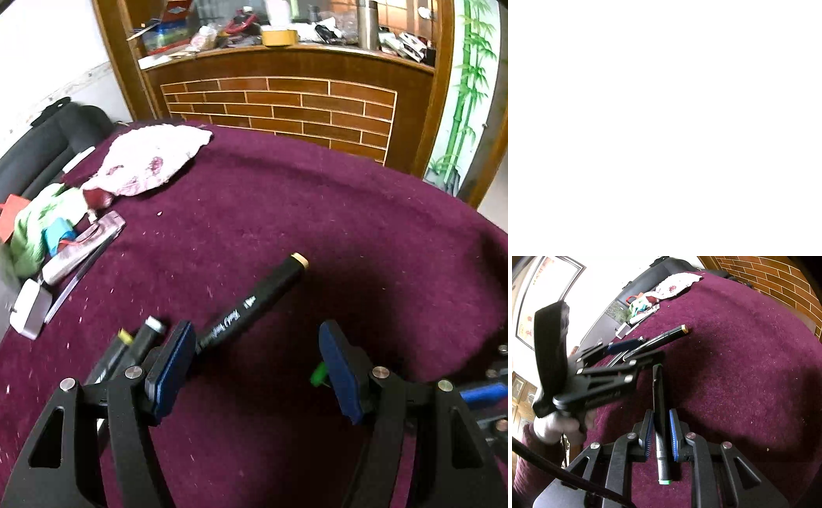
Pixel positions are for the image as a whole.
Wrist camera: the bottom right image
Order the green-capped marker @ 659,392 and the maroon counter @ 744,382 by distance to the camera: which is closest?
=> Pretty sure it's the maroon counter.
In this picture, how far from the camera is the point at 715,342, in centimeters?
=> It's roughly 12.9 centimeters from the lens.
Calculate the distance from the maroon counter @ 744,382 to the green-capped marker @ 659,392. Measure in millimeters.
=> About 92 millimeters.
